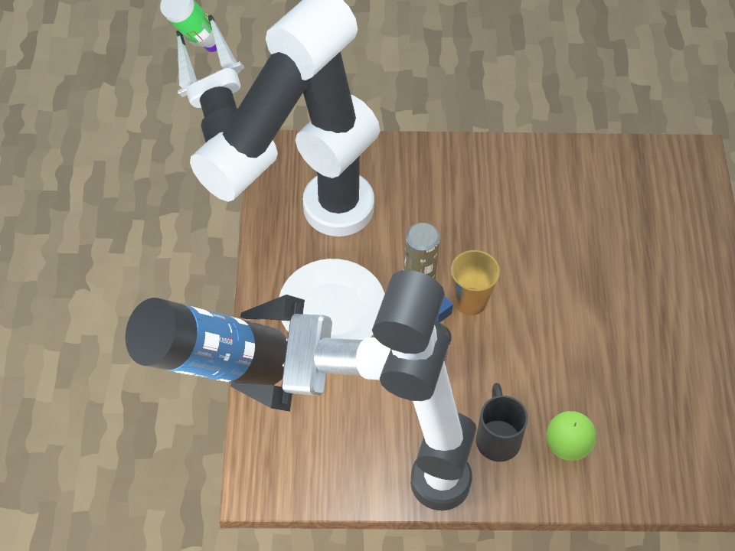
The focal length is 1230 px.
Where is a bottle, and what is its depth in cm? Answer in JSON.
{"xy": [204, 343], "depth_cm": 158.9}
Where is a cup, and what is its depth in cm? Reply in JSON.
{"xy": [473, 276], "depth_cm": 200.5}
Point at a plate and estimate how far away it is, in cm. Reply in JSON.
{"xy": [338, 295], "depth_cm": 201.6}
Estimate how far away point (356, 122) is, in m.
1.92
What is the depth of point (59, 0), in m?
3.30
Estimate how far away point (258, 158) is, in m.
1.88
